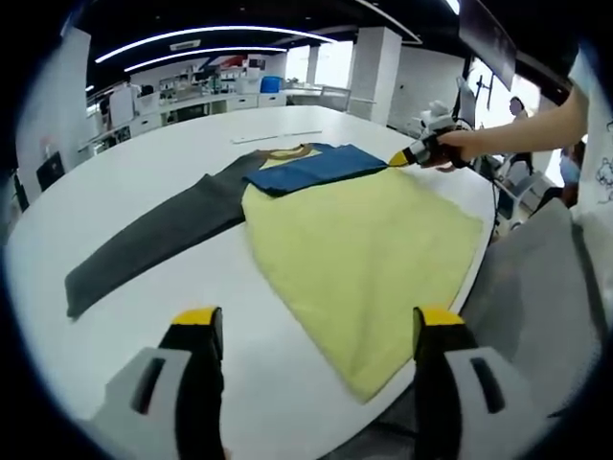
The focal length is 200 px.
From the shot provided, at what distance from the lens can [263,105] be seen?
2.17m

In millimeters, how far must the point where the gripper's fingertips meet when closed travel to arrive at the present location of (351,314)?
67

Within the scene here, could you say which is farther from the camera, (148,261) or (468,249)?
(468,249)

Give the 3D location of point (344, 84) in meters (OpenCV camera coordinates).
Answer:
(0.803, -3.922, 4.600)

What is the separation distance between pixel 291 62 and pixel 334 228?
7621 millimetres

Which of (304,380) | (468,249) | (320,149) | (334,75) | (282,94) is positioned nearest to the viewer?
(304,380)

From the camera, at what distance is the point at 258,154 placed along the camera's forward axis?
0.41m

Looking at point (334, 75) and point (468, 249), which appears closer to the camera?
point (468, 249)

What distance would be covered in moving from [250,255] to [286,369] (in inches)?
4.99

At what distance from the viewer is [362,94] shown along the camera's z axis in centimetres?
379.6

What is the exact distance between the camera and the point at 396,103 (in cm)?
426.8

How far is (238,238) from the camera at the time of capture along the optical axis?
9.09 inches

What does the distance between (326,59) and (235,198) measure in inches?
261.89

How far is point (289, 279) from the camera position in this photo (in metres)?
0.19

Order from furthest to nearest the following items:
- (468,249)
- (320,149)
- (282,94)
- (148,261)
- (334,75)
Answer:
(334,75) → (282,94) → (320,149) → (468,249) → (148,261)

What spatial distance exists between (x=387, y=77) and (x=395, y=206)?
15.516 ft

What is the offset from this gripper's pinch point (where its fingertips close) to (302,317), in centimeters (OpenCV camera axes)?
(-0.9, 3.1, 4.1)

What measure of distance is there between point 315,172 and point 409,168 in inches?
10.85

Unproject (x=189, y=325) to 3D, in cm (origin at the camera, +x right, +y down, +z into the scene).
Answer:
(-6.3, 5.0, 7.8)

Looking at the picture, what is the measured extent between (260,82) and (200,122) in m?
1.90

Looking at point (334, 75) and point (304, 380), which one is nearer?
point (304, 380)

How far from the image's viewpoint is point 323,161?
15.79 inches

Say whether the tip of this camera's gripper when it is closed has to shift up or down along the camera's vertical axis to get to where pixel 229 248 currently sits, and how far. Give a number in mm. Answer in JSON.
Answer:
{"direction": "up", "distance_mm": 24}

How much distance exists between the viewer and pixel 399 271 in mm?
214

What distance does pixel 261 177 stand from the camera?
327 millimetres

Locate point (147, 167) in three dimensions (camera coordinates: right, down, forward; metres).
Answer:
(-0.435, -0.151, 0.370)

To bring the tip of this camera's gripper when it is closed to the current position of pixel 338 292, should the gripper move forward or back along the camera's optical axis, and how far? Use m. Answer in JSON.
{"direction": "forward", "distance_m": 0.064}
